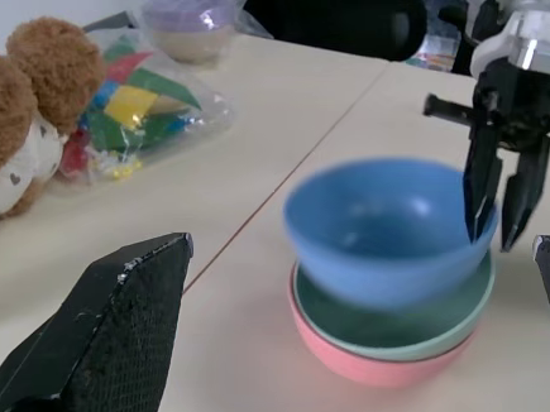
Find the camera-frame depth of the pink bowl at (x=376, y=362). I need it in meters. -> 0.25
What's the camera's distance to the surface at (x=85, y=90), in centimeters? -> 42
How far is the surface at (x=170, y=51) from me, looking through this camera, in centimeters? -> 70
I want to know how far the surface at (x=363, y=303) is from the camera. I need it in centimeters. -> 29
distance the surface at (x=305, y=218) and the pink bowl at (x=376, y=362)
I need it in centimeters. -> 11
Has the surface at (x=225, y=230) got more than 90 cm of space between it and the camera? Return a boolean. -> false
